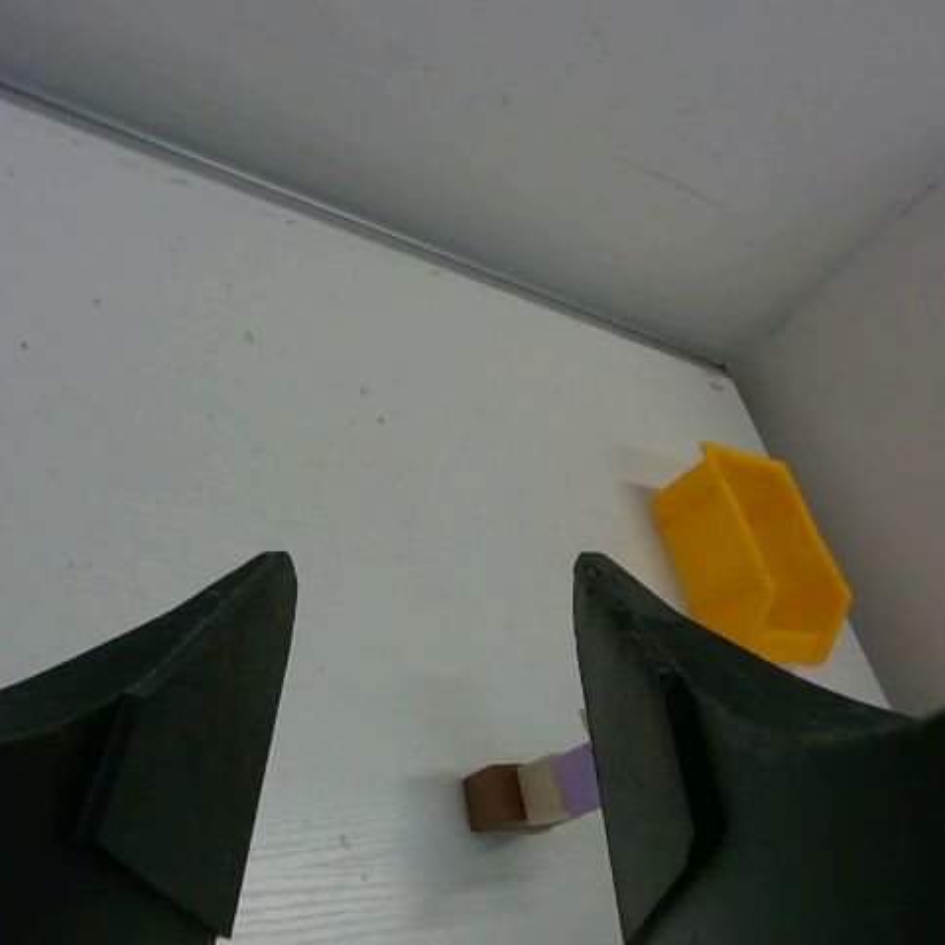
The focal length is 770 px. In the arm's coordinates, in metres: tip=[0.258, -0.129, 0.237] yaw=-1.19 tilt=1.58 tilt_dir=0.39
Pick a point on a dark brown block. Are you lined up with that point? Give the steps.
Dark brown block: at (491, 792)
Spot straight below the gripper: (126, 854)
Error right in the picture ≈ 0.169 m
Error up in the picture ≈ 0.050 m
Picture right, in the arm's axes = (cos(yaw), sin(yaw)) = (cos(-1.19), sin(-1.19)) = (0.372, -0.928)
Picture up, in the arm's axes = (-sin(yaw), cos(yaw)) = (0.928, 0.372)
Move = error right × picture right + error up × picture up = 0.169 × (0.372, -0.928) + 0.050 × (0.928, 0.372) = (0.109, -0.138) m
New position = tip + move = (0.258, -0.129) + (0.109, -0.138) = (0.367, -0.267) m
Distance to move = √(0.109² + (-0.138)²) = 0.176 m
Lined up (within 0.02 m)? 0.176 ≥ 0.02, so no
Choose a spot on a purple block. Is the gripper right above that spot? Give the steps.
Purple block: at (575, 766)
Spot straight below the gripper: (126, 854)
Error right in the picture ≈ 0.198 m
Error up in the picture ≈ 0.058 m
Picture right, in the arm's axes = (cos(yaw), sin(yaw)) = (cos(-1.19), sin(-1.19)) = (0.372, -0.928)
Picture up, in the arm's axes = (-sin(yaw), cos(yaw)) = (0.928, 0.372)
Move = error right × picture right + error up × picture up = 0.198 × (0.372, -0.928) + 0.058 × (0.928, 0.372) = (0.127, -0.162) m
New position = tip + move = (0.258, -0.129) + (0.127, -0.162) = (0.385, -0.291) m
Distance to move = √(0.127² + (-0.162)²) = 0.206 m
Lined up (within 0.02 m)? 0.206 ≥ 0.02, so no
